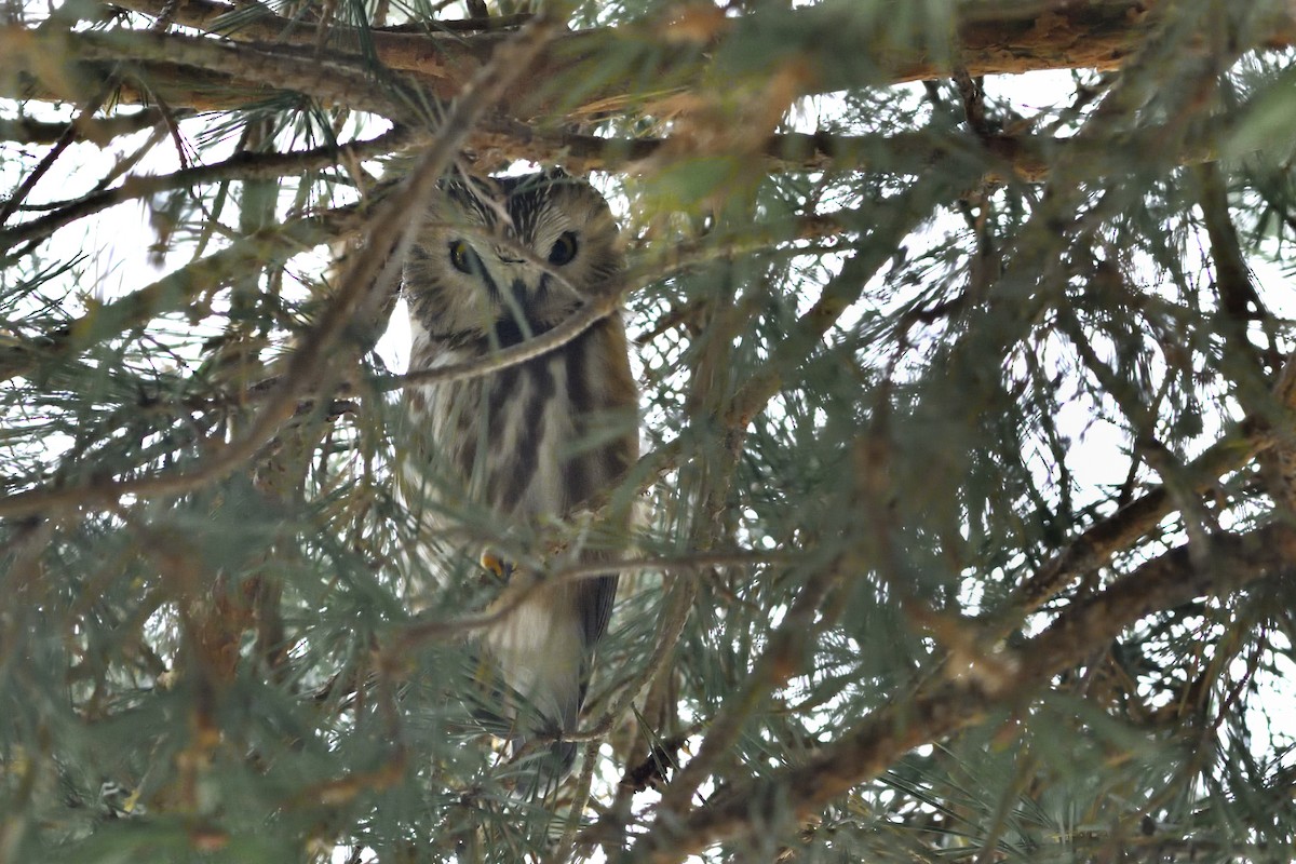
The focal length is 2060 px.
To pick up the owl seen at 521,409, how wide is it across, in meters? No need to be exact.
0.07 m
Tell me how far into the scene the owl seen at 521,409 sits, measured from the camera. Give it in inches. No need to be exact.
26 in
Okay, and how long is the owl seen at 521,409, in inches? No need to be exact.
7 in
